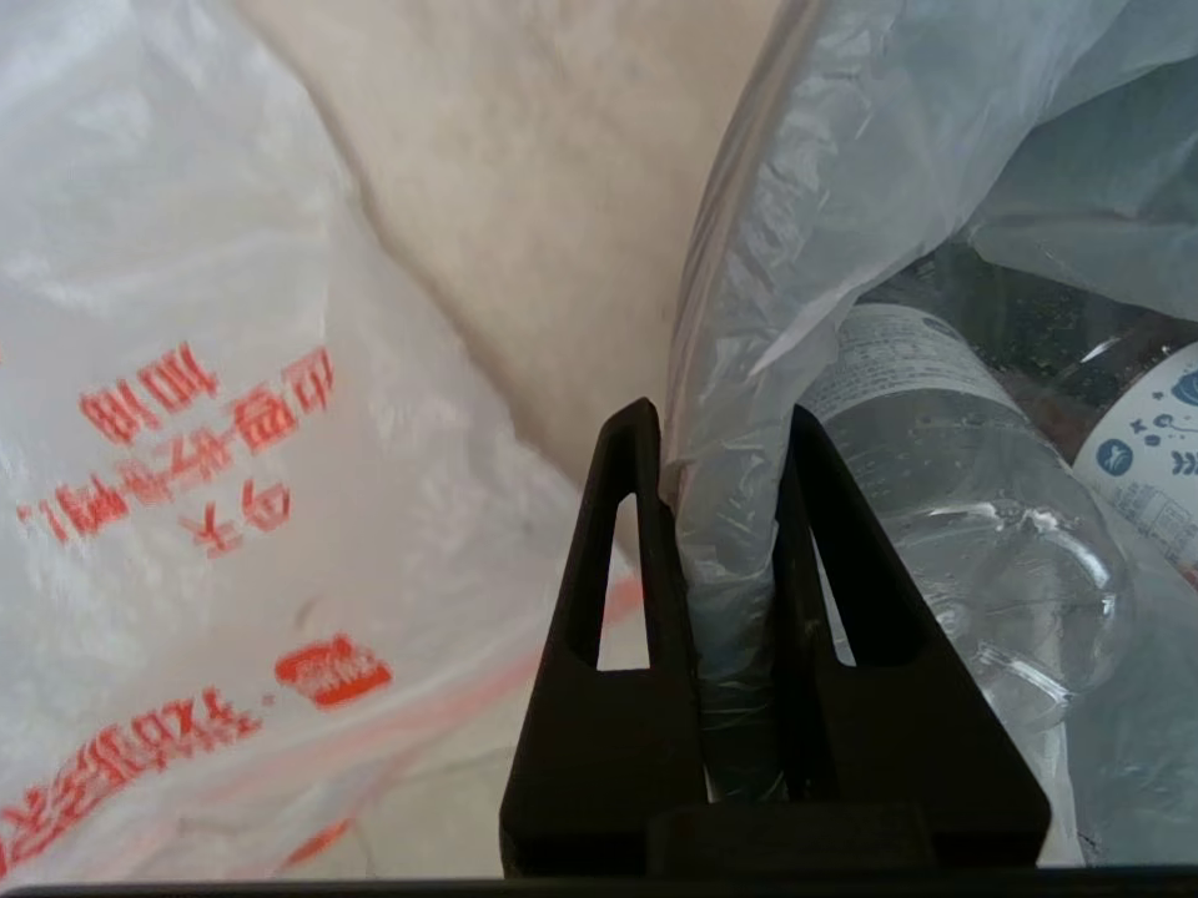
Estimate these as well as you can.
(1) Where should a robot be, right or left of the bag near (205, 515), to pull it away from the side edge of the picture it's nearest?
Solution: Right
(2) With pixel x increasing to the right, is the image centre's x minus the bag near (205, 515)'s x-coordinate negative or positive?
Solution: Positive
